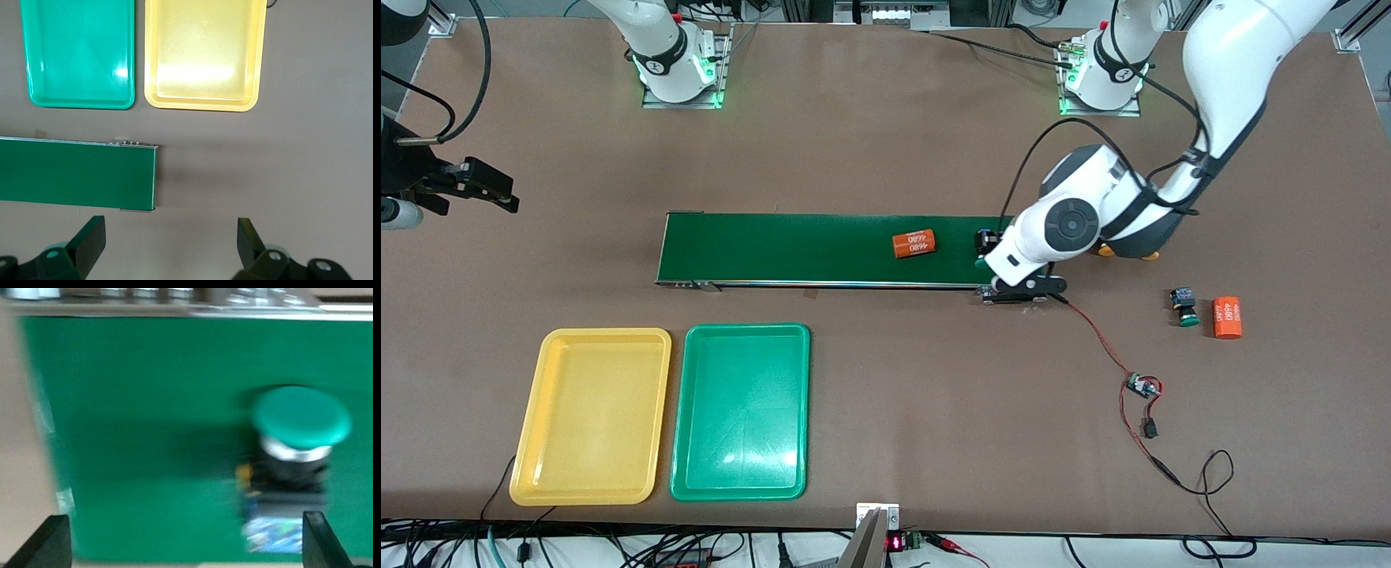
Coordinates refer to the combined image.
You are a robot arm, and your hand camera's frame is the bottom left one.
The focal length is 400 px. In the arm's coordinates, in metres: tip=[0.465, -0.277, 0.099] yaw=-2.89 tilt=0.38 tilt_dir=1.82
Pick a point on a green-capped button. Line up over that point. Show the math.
Green-capped button: at (296, 430)
Going straight down, the gripper lands at: (192, 463)
Gap right in the image ≈ 0.046 m
Gap up in the image ≈ 0.031 m
Image right, in the arm's axes = (cos(yaw), sin(yaw)) = (cos(-2.89), sin(-2.89)) = (-0.969, -0.249)
Image up, in the arm's axes = (-sin(yaw), cos(yaw)) = (0.249, -0.969)
Move = gap right × image right + gap up × image up = 0.046 × (-0.969, -0.249) + 0.031 × (0.249, -0.969) = (-0.037, -0.041) m
Target = tip + move = (0.465, -0.277) + (-0.037, -0.041) = (0.428, -0.318) m
Length of the move = √((-0.037)² + (-0.041)²) = 0.055 m
Lined up before the move (within 0.02 m)? 0.055 ≥ 0.02, so no
